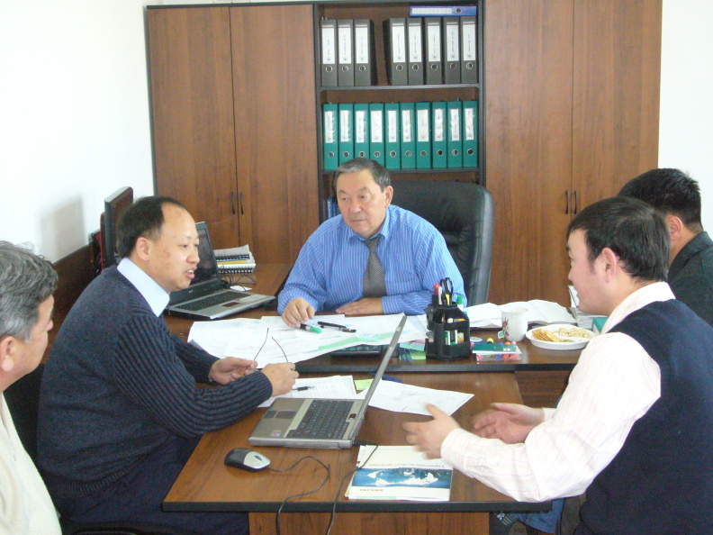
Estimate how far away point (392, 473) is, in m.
2.214
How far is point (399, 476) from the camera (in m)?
2.214
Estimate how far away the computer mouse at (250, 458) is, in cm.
228.5
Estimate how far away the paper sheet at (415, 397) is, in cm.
274.1
